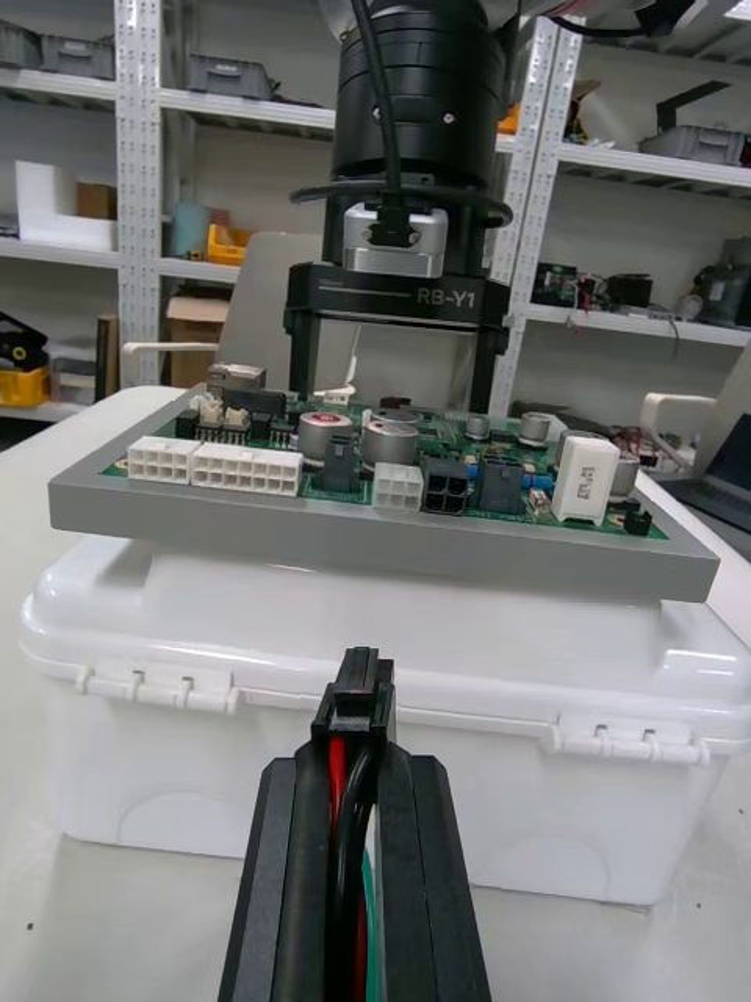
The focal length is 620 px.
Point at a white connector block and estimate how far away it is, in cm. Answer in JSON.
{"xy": [390, 486], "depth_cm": 18.0}
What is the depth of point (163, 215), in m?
2.349
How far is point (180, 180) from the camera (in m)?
2.475
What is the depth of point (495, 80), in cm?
29.9
